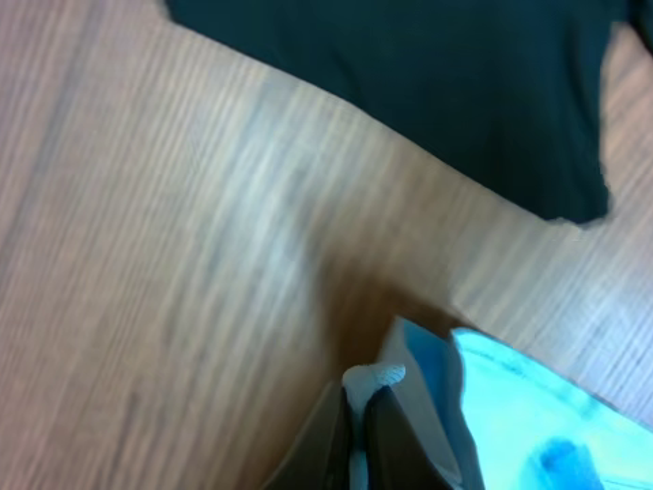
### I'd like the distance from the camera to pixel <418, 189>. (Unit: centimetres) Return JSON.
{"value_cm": 19.9}

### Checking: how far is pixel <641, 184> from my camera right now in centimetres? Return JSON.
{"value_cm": 18.7}

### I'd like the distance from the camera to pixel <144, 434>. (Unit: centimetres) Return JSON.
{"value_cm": 23.7}

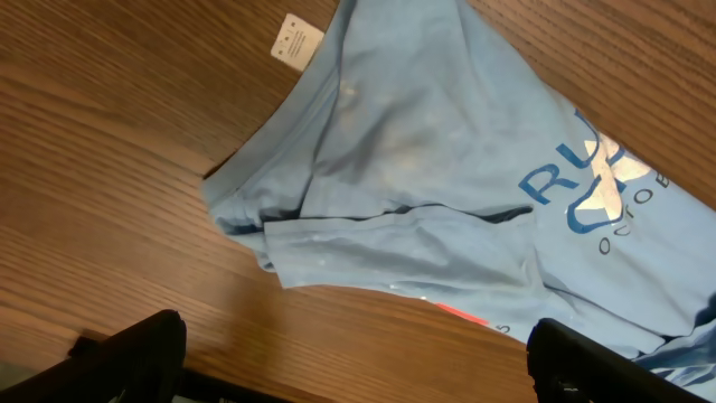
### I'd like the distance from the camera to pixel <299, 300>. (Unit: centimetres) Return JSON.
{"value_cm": 31.2}

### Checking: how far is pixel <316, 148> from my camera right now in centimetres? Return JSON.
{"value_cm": 24.9}

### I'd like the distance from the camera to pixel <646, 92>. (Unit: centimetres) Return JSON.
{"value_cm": 25.0}

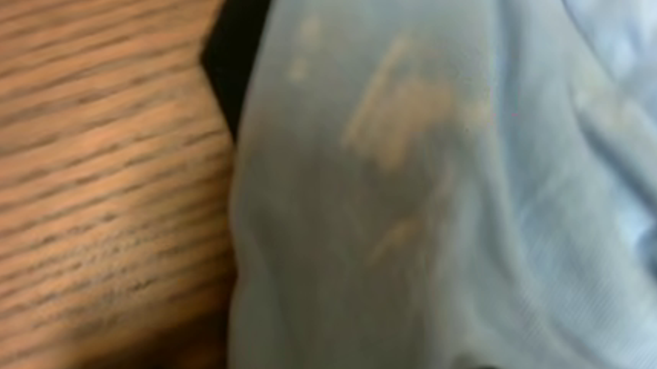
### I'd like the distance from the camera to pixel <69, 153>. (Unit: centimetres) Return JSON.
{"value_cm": 9.5}

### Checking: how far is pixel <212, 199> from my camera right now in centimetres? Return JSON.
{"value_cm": 10.0}

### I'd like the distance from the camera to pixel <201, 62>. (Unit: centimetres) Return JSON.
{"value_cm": 10.0}

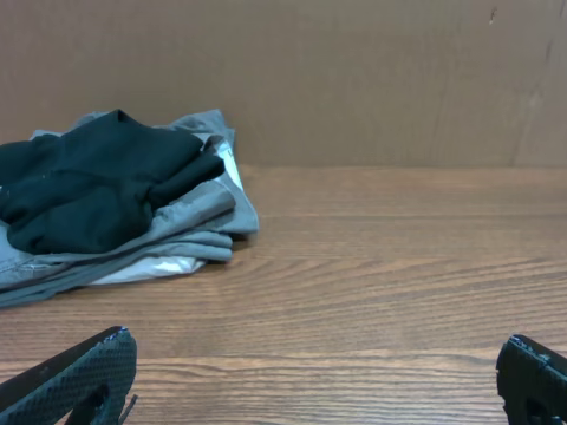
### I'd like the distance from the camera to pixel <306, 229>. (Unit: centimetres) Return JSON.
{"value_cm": 45.3}

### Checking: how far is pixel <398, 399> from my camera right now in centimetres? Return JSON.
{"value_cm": 26.0}

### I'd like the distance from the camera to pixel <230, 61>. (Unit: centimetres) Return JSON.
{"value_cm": 53.5}

